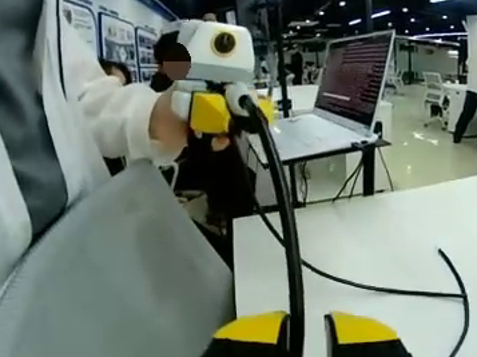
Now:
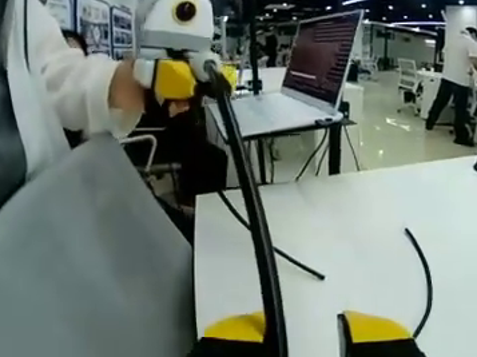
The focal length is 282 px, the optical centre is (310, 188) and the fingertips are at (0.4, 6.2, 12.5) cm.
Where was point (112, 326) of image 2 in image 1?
[154, 350]
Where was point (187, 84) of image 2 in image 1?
[222, 118]
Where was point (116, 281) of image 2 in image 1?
[158, 305]
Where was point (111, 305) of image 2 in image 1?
[153, 329]
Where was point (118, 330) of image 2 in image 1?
[159, 354]
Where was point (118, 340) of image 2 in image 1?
out of view
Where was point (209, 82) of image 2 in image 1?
[246, 117]
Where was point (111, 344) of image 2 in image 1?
out of view
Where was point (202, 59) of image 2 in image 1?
[238, 93]
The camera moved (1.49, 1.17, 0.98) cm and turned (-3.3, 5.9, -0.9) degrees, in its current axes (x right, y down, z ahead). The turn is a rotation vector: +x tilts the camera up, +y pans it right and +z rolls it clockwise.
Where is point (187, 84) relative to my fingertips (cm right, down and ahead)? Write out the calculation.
Same point in image 1: (222, 118)
Lens distortion: too large to triangulate
Depth by eye ≈ 16.2 cm
Right of the camera ≈ -8.0 cm
Down from the camera ≈ -6.8 cm
Offset = (right, down, depth) - fingertips = (-8.0, -6.8, 16.2) - (0.4, 6.2, 12.5) = (-8.4, -13.0, 3.7) cm
Between the fingers? no
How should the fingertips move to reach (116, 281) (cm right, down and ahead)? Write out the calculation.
Same point in image 1: (158, 305)
Lens distortion: too large to triangulate
Depth by eye ≈ 25.6 cm
Right of the camera ≈ -22.3 cm
Down from the camera ≈ 10.7 cm
Offset = (right, down, depth) - fingertips = (-22.3, 10.7, 25.6) - (0.4, 6.2, 12.5) = (-22.7, 4.5, 13.1) cm
Between the fingers? no
